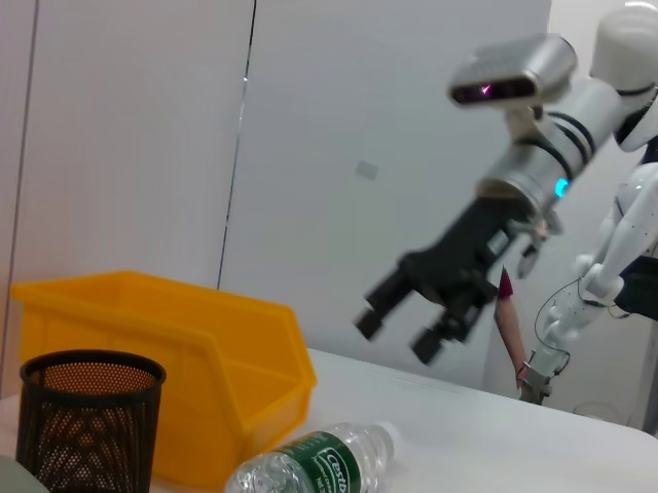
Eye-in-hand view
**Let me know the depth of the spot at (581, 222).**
~233.0 cm.

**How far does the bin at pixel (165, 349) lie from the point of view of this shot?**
~46.0 cm.

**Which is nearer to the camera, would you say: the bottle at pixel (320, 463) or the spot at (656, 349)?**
The bottle at pixel (320, 463).

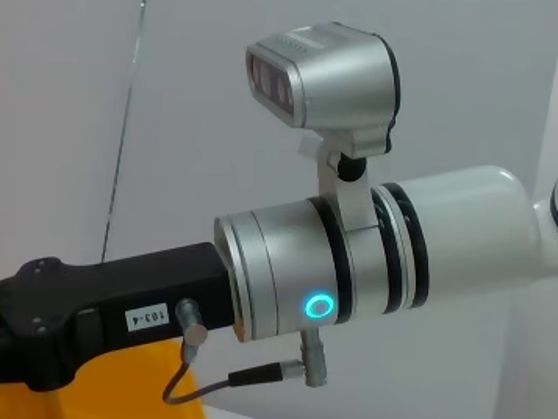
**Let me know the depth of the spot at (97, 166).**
~92.5 cm.

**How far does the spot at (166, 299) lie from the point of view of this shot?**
~43.0 cm.

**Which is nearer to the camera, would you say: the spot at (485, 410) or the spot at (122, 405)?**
The spot at (122, 405).

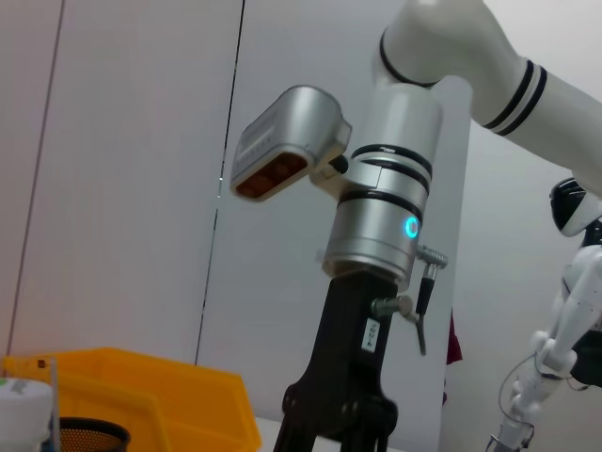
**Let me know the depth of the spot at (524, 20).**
~248.1 cm.

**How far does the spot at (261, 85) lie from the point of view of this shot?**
~99.3 cm.

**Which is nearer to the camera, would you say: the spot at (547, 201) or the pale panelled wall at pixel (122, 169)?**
The pale panelled wall at pixel (122, 169).

